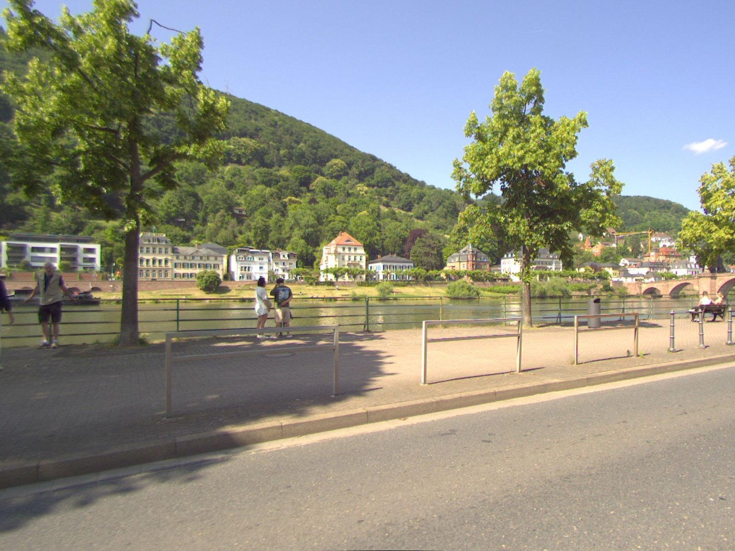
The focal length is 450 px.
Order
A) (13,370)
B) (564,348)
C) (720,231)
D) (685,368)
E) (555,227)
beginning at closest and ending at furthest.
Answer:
(13,370) < (685,368) < (564,348) < (555,227) < (720,231)

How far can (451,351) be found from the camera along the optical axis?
9.62 meters

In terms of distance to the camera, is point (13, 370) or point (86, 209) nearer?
point (13, 370)

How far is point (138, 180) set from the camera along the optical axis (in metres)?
11.1

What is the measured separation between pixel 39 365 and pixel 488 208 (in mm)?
13164

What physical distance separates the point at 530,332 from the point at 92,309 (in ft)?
38.6

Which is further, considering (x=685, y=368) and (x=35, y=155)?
(x=35, y=155)

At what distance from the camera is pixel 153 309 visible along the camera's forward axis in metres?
11.8

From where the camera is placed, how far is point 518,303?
15.1 m

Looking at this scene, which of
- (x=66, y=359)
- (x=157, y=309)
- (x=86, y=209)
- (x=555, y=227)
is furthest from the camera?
(x=555, y=227)

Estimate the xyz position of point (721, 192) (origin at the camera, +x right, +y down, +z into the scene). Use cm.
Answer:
(1540, -346, 1879)

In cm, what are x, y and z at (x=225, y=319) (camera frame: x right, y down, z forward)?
(-379, 113, 1238)

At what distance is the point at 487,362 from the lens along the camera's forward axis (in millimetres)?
8322

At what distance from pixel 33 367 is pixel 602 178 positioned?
1475 centimetres

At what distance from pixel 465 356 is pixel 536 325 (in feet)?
25.3

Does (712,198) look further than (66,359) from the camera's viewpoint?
Yes

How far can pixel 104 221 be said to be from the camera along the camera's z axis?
10941 millimetres

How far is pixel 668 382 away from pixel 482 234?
9.62 metres

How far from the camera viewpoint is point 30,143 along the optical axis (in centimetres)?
1050

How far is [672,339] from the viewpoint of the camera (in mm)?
11620

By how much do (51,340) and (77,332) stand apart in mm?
541

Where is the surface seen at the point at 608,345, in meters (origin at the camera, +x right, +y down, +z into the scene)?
(5.72, 1.60, 10.37)

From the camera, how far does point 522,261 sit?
15252 millimetres
